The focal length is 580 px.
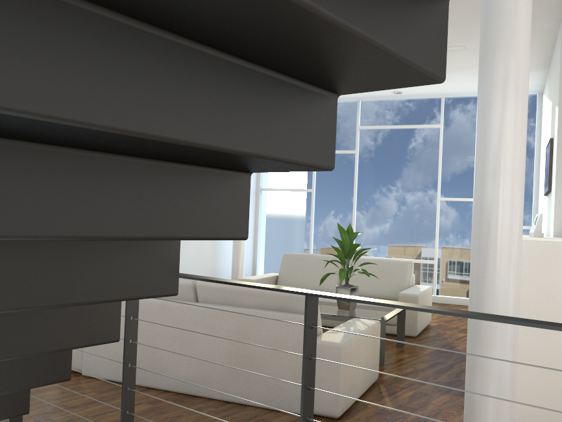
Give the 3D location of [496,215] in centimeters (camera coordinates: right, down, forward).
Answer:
(64, 1, 171)

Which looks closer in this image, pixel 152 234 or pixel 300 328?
pixel 152 234

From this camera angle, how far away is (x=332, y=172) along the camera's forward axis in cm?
727

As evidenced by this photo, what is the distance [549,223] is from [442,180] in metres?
2.40

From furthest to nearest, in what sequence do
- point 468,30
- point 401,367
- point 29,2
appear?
point 468,30
point 401,367
point 29,2

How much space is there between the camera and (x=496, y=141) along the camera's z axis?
1.72 metres

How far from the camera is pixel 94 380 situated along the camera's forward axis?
301cm

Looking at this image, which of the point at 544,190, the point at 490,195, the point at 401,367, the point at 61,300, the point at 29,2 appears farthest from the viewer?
the point at 544,190

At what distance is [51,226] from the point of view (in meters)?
1.01

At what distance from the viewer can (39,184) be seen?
0.99 metres

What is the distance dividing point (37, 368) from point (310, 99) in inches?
48.3

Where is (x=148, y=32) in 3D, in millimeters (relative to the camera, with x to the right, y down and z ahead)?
(-197, -265, 860)

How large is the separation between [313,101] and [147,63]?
43 centimetres

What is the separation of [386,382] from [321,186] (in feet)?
14.1

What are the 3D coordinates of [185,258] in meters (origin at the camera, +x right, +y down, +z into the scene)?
(-1.00, 0.49, 5.99)

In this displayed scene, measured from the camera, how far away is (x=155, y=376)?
2.89m

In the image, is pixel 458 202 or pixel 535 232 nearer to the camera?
pixel 535 232

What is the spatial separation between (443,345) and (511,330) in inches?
107

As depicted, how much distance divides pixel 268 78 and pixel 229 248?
5910 millimetres

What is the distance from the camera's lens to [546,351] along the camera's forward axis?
2.29 meters

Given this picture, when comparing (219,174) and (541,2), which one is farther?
(541,2)

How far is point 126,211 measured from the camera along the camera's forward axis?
3.71 feet

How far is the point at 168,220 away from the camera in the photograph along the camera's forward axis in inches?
47.8
